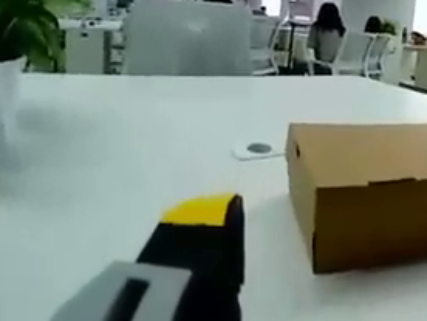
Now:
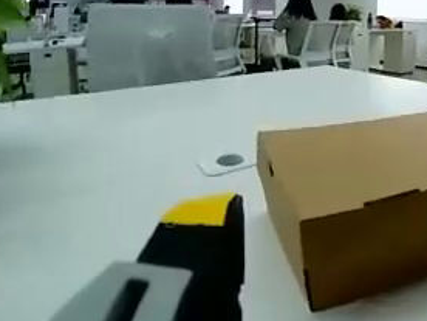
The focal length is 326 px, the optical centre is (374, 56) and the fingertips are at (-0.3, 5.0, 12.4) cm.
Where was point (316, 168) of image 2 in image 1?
[335, 153]
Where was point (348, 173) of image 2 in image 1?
[362, 160]
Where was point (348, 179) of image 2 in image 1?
[362, 164]
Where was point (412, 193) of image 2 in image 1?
[410, 180]
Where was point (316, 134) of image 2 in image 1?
[340, 129]
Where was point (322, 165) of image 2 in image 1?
[341, 152]
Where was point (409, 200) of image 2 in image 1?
[407, 186]
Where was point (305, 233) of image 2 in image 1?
[319, 199]
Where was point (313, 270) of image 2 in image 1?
[320, 234]
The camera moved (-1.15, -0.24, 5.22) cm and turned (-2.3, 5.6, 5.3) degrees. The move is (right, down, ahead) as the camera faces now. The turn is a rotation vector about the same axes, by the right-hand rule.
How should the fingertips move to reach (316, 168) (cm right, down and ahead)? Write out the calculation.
In image 1: (335, 153)
Lens distortion: too large to triangulate
Depth ≈ 23.0 cm
Right of the camera ≈ -4.4 cm
Down from the camera ≈ 8.3 cm
Offset = (right, down, depth) − fingertips = (-4.4, 8.3, 23.0) − (-0.3, 5.0, 12.4) = (-4.1, 3.3, 10.6) cm
Between the fingers? no
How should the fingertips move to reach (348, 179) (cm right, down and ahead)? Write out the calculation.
In image 1: (362, 164)
Lens distortion: small
With the camera's turn undone = (362, 164) rotated by (2.3, -5.6, -5.3) degrees = (340, 152)
Disparity in y = 152 − 179 = -27 px
Pixels from centre = 152 − 56 = 96 px
Depth = (focal length × move down − pixels from centre × move ahead) / disparity = (326 × (-0.24) − 96 × 5.22) / (-27) = (-78.24 − 501.12) / (-27) = -579.36 / (-27) = 21.5 cm
Right of the camera ≈ -1.8 cm
Down from the camera ≈ 8.4 cm
Offset = (right, down, depth) − fingertips = (-1.8, 8.4, 21.5) − (-0.3, 5.0, 12.4) = (-1.5, 3.4, 9.1) cm
Between the fingers? no
